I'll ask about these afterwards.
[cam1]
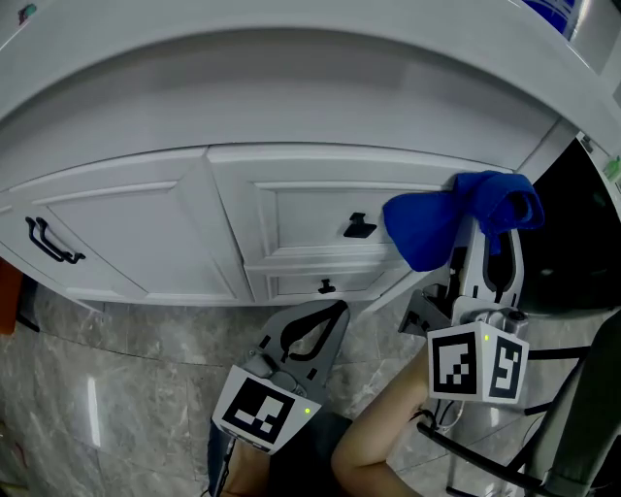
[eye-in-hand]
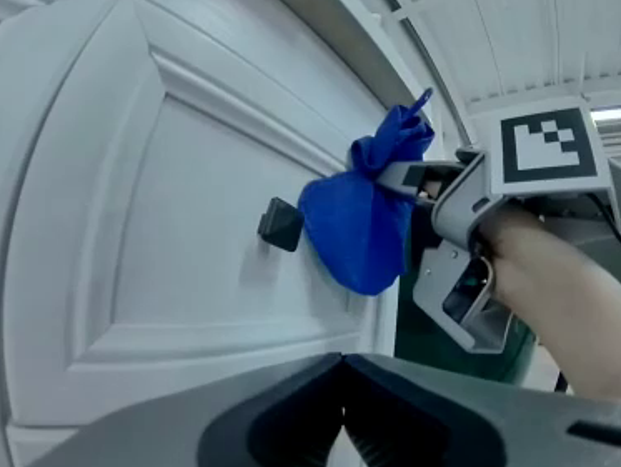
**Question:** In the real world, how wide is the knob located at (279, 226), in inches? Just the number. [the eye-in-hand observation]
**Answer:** 1.1

